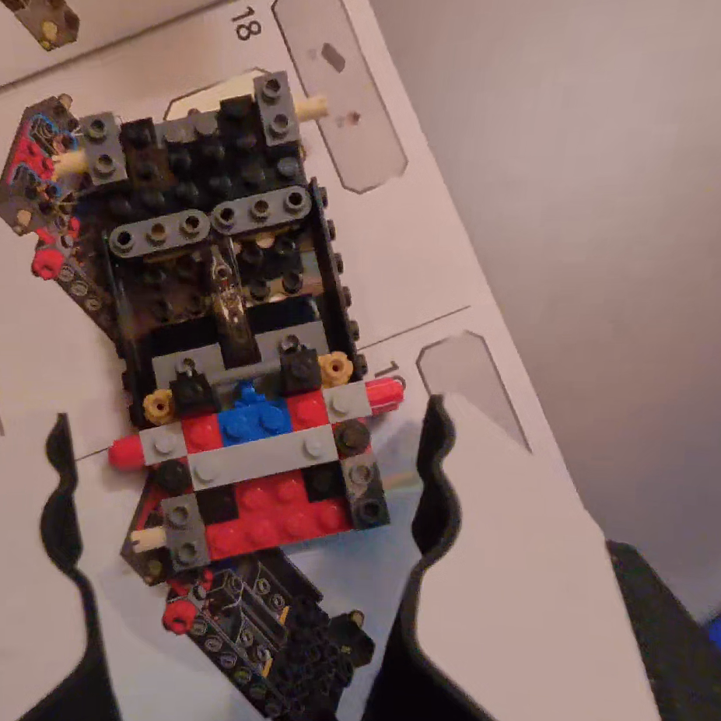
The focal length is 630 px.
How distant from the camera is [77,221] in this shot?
0.503 feet

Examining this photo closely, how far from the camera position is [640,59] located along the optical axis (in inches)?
7.21

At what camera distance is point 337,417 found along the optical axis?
14.2cm

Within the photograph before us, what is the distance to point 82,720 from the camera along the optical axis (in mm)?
61

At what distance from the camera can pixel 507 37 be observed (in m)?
0.180

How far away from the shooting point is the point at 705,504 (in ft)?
0.534

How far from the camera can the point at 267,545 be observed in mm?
137
